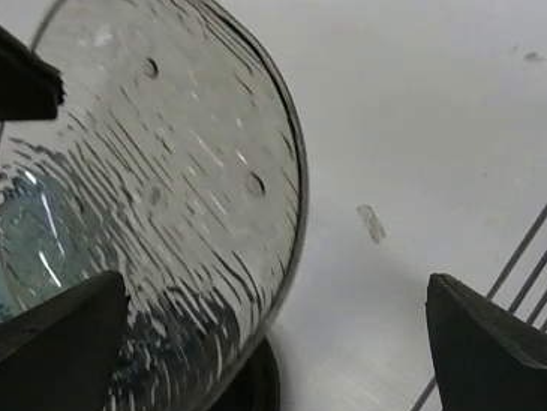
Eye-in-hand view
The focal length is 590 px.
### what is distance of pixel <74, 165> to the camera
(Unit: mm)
Around 226 millimeters.

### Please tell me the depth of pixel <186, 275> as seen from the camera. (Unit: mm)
Around 194 millimeters.

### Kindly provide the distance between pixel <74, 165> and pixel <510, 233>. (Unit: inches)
Around 10.6 inches.

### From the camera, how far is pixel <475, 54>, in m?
Around 0.429 meters.

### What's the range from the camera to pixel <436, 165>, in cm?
Around 40.5 centimeters.

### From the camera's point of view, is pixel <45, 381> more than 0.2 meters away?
No.

